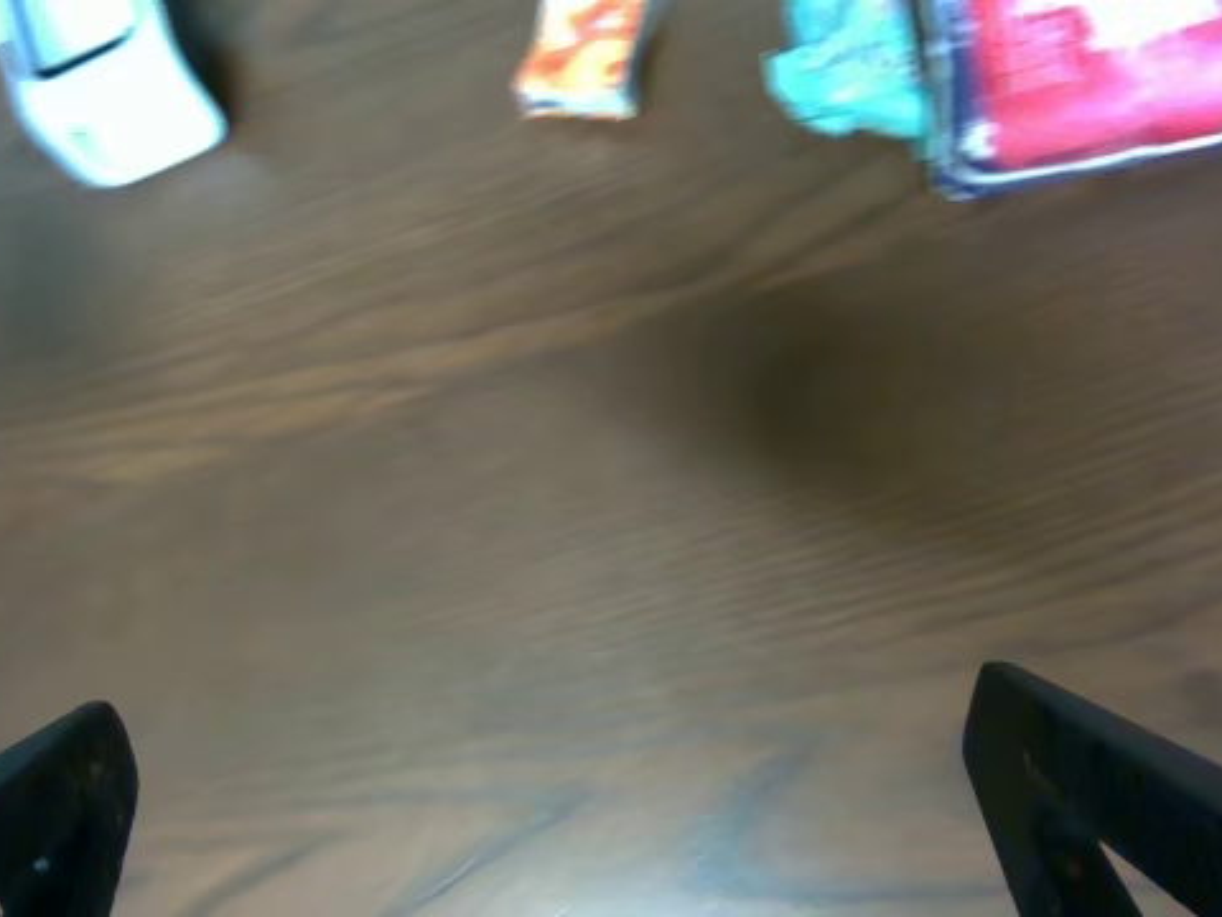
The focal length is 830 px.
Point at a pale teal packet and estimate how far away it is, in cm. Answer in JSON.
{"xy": [843, 80], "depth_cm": 33.0}
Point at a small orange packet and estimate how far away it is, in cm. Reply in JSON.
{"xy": [576, 75], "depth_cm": 37.4}
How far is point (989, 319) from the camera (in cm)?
32.3
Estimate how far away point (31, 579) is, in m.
0.414
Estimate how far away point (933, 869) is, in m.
0.275
